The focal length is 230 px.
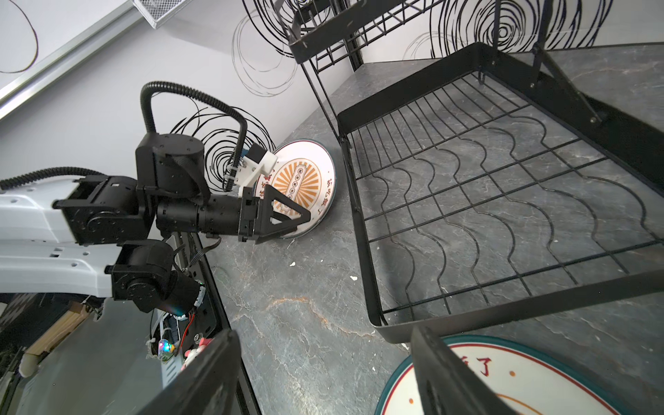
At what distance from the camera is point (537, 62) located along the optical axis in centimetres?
29.3

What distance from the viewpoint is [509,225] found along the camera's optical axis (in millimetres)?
268

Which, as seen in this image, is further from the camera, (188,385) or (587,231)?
(587,231)

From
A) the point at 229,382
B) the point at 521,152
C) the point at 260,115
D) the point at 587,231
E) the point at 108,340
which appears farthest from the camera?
the point at 260,115

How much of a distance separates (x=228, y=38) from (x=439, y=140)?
1.861 feet

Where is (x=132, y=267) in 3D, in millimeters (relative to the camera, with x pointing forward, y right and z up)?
(334, -277, -82)

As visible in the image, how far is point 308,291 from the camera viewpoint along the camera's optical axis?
350 mm

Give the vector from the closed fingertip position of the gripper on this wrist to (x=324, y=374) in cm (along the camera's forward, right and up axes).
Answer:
(17.8, 0.1, -13.4)

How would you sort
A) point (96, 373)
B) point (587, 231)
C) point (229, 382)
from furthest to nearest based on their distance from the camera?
point (96, 373) → point (587, 231) → point (229, 382)

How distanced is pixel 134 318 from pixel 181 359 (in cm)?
23.3

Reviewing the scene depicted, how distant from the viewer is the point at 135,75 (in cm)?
52.5

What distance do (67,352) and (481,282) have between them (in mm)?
875

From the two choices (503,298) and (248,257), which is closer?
(503,298)

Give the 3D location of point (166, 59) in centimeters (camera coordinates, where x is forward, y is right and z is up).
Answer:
(54.3, -37.0, 32.3)

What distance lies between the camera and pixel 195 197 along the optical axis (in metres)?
0.317

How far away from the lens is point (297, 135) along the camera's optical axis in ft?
2.221

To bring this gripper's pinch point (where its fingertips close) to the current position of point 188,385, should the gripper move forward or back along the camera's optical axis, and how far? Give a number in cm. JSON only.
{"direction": "back", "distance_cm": 3.0}

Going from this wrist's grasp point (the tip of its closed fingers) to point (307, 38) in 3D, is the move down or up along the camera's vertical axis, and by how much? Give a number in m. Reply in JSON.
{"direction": "up", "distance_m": 0.196}

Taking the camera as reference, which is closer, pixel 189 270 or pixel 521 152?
pixel 521 152

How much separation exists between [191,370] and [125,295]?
15.06 inches

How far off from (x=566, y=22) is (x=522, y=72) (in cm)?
21.3

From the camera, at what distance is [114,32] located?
0.464 meters

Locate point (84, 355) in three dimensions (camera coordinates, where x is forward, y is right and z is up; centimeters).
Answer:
(51.6, -53.5, -31.1)

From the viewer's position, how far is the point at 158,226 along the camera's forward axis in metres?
0.316

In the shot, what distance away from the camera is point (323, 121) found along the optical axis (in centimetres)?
65.3

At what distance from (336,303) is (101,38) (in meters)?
0.643

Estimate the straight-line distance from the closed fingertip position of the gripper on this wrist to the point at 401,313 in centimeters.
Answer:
21.1
